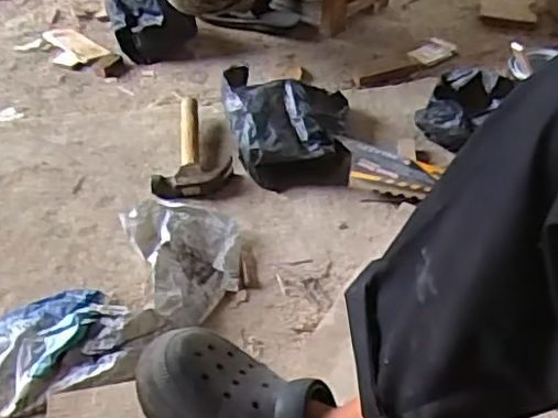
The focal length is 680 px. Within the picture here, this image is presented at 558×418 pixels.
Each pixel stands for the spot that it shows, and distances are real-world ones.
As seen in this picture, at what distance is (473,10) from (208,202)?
0.903m

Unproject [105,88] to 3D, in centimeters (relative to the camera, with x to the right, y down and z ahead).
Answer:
(-33.6, -23.3, 132.0)

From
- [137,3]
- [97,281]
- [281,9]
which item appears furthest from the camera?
[281,9]

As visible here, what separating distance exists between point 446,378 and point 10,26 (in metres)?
1.334

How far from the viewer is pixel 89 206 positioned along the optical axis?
101.4 cm

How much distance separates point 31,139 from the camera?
1.143 meters

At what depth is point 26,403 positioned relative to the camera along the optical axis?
0.758 m

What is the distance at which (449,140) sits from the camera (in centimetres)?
103.3

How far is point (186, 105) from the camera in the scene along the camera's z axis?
3.676 feet

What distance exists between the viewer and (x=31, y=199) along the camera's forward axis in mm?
1023

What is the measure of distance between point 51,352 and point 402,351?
0.442 meters

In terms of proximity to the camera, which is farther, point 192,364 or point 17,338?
point 17,338

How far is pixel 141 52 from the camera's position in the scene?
4.458 feet

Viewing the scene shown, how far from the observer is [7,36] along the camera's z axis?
144.9 centimetres

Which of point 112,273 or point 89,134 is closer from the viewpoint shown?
point 112,273

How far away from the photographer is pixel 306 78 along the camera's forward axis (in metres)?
1.339

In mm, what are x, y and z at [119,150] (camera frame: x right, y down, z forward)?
(-258, -95, 1104)

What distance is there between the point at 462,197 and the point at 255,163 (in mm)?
581

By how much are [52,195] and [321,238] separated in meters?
0.413

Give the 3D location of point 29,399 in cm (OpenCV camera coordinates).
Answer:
(-27.8, 21.3, 75.9)

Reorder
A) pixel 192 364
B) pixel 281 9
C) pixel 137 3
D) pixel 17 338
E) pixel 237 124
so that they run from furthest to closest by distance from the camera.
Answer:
1. pixel 281 9
2. pixel 137 3
3. pixel 237 124
4. pixel 17 338
5. pixel 192 364

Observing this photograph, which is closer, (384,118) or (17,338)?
(17,338)

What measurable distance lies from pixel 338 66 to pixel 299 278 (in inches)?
23.80
